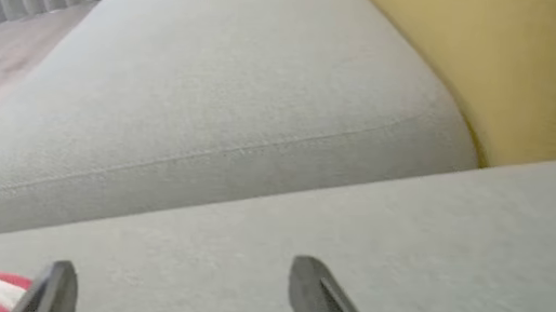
Distance of the point at <473, 133> from the lens? Roughly is fine. Spell it out. -> Twenty-two inches
Compute the depth of the point at <275, 225> in camera coordinates. Roughly is fine. Spell it out. -> Twelve inches
What is the distance between the camera and the point at <159, 249>? Roughly is fine. Spell it out. -> Eleven inches
Work out how far the point at <394, 285> is from the camera's viewpoint. Roughly is fine. Spell it out. -> Nine inches
Distance between the point at <159, 249> and the point at <202, 15> please
Roughly is fine. Spell it out. -> Twenty-three inches
Kindly provide the distance between the point at <43, 225> and the point at <394, 285>. Roughly is fine. Spell it out. -> Fifteen inches
Given the point at <49, 68> and the point at <43, 225>, return the one farther from the camera. -> The point at <49, 68>
depth of the point at <202, 15>
Roughly is fine. Spell it out. -> Thirty-one inches
